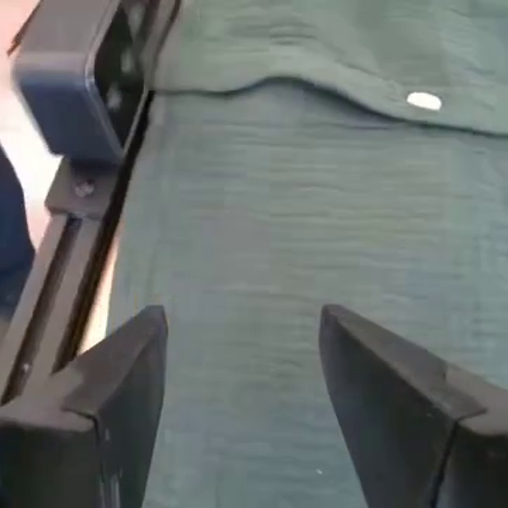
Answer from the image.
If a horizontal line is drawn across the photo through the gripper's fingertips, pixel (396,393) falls below it.
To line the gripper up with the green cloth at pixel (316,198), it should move 3.4 centimeters to the right and 1.3 centimeters up.
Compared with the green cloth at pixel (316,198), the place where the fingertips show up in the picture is lower.
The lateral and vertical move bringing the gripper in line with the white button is 8.5 centimeters to the right and 4.9 centimeters up.
